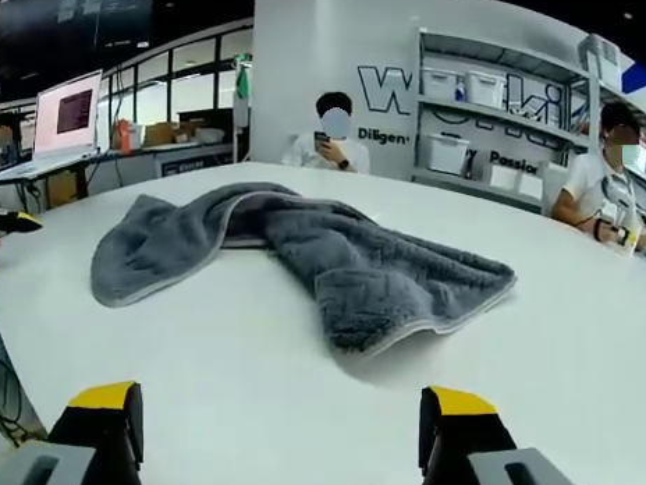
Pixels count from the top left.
Going straight from the towel at pixel 294,247 to the table at pixel 252,379 covers 17.7 centimetres.
Taking depth into account, the lit monitor at pixel 68,114 and point 273,319 are 86.6 centimetres apart.
Of the two, the lit monitor at pixel 68,114 and point 273,319, the one nearest the camera is point 273,319.
The camera sees the towel at pixel 294,247 at a depth of 34.4 centimetres.
Between point 326,24 and the table at pixel 252,379, the one that comes first in depth is the table at pixel 252,379.
The vector from point 373,197 to point 326,24 has a length of 251.8 centimetres.
Subtracting the depth of point 323,453 from that of point 350,422 gives 2.4 centimetres.
